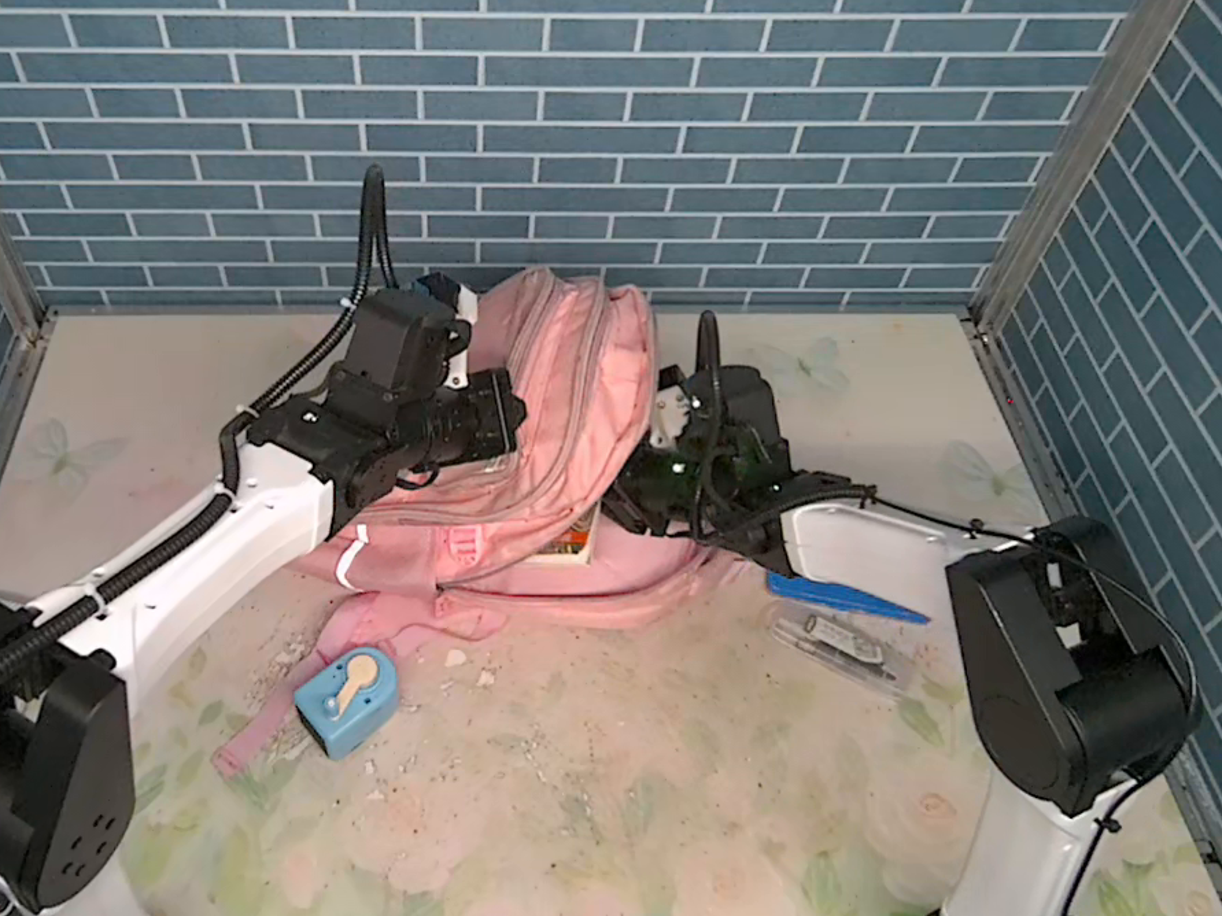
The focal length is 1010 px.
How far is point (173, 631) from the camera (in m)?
0.510
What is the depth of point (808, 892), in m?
0.820
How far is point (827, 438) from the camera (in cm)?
112.2
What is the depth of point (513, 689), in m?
0.929
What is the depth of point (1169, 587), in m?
0.964
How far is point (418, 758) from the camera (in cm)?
88.6
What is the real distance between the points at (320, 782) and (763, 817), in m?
0.380
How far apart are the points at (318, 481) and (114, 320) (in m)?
0.779
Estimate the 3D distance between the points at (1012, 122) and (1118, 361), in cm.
27.3
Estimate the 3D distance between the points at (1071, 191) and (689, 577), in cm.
63.6
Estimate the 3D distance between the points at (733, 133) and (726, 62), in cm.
8.3
